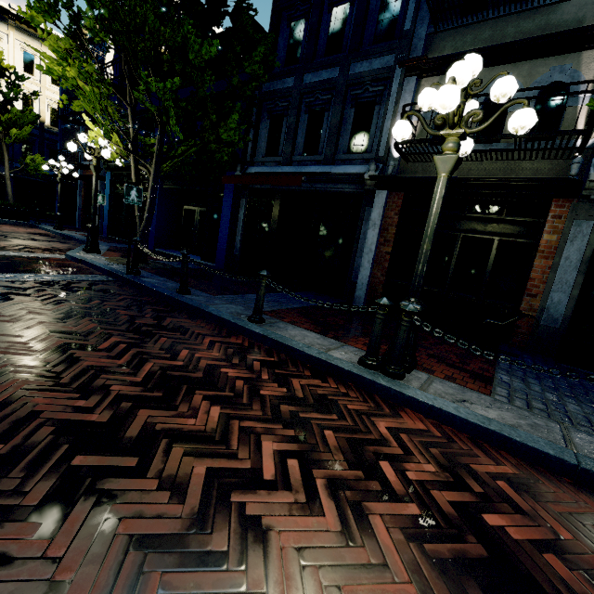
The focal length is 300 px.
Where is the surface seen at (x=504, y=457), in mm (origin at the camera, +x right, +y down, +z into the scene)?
(1777, 1372, 2545)

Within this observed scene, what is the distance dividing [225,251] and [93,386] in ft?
29.4

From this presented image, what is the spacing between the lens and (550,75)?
6.01 meters

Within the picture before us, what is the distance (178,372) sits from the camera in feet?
9.92

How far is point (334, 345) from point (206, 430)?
7.95 feet

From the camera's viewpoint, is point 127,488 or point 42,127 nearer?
point 127,488

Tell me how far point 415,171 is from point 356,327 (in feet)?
15.2

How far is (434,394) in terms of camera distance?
321 cm

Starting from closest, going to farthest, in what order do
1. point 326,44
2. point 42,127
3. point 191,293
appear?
point 191,293, point 326,44, point 42,127

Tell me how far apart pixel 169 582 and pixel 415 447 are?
1.94 meters

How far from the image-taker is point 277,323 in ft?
16.2

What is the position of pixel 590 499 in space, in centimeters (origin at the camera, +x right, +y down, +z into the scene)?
(217, 150, 220)

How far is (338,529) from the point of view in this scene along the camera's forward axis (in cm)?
161

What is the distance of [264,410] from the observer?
262 cm

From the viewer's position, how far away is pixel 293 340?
13.7 ft

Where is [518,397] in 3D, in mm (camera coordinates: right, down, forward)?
(2635, 1199, 3535)

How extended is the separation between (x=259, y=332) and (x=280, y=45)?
11.0 meters

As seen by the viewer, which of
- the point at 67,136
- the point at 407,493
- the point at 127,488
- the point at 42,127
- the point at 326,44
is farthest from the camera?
the point at 42,127

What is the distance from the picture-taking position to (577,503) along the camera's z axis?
2.13 metres

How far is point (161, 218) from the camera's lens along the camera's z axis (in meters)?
13.9

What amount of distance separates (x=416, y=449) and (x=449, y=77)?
11.3 feet

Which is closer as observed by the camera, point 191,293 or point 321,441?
point 321,441

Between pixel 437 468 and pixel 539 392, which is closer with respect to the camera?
pixel 437 468
